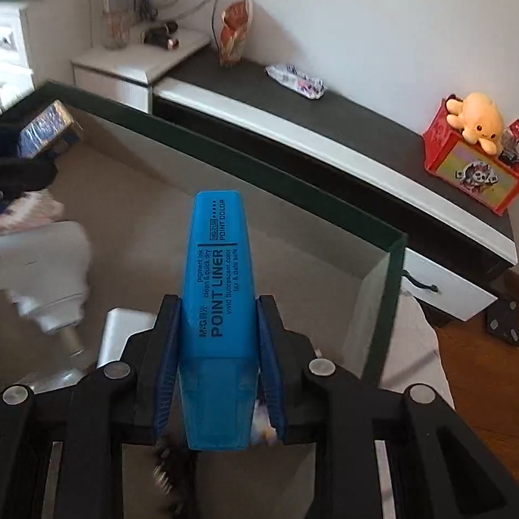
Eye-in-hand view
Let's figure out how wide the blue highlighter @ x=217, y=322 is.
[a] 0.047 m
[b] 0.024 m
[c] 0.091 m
[b] 0.024 m
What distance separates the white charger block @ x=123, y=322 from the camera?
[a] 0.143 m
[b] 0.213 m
[a] 0.143 m
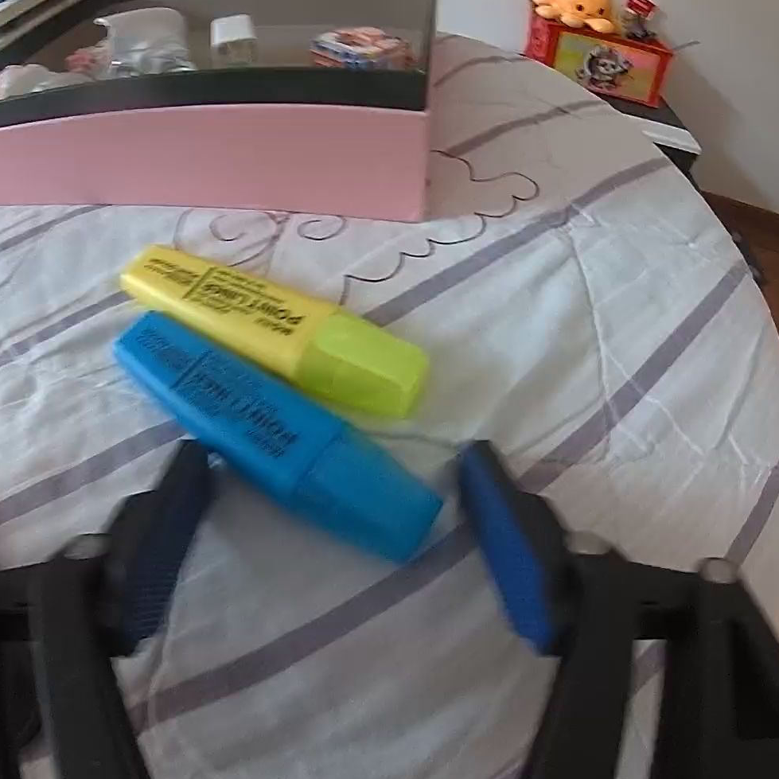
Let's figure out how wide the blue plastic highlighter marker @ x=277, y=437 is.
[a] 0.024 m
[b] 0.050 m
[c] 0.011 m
[a] 0.024 m
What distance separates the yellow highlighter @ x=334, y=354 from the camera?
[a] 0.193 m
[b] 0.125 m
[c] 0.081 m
[b] 0.125 m
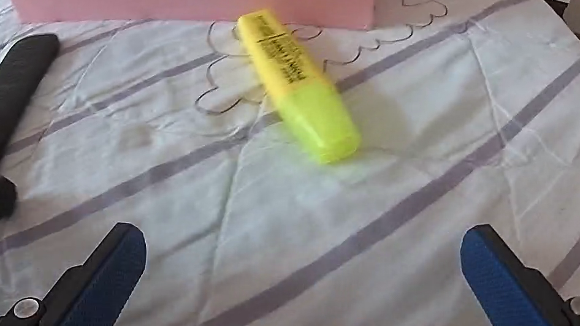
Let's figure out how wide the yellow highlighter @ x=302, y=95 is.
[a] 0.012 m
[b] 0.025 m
[b] 0.025 m
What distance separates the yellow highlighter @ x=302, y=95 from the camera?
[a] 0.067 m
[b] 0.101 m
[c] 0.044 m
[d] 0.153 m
[d] 0.153 m
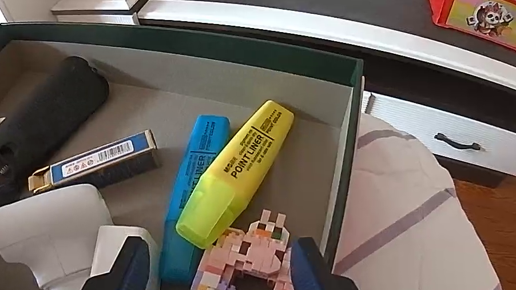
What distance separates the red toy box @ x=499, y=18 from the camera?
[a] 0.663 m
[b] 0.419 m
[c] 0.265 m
[a] 0.663 m
